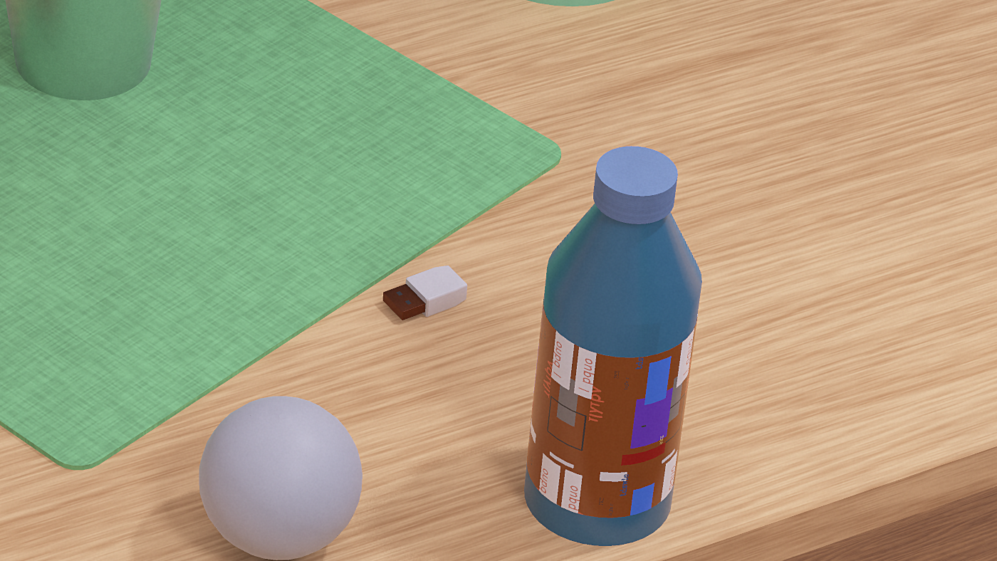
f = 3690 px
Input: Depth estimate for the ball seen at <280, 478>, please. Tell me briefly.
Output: Around 1.37 meters.
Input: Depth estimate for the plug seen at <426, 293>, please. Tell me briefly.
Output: Around 1.52 meters.
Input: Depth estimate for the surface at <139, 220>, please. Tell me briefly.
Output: Around 1.56 meters.
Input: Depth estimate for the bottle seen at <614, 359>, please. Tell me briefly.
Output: Around 1.37 meters.
